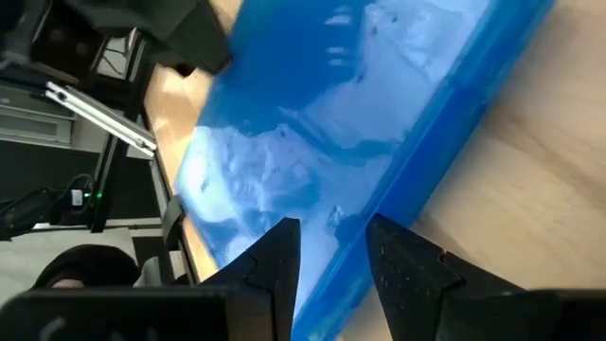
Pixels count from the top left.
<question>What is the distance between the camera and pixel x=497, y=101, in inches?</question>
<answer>~4.2 inches</answer>
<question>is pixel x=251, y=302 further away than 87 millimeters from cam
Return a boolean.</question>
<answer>False</answer>
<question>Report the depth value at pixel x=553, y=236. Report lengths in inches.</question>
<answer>~3.7 inches</answer>
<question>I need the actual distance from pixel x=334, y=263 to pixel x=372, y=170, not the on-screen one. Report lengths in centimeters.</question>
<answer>~4.1 centimeters</answer>
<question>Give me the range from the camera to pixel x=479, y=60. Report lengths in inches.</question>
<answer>~3.8 inches</answer>
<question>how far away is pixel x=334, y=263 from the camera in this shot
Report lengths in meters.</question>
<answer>~0.125 meters</answer>
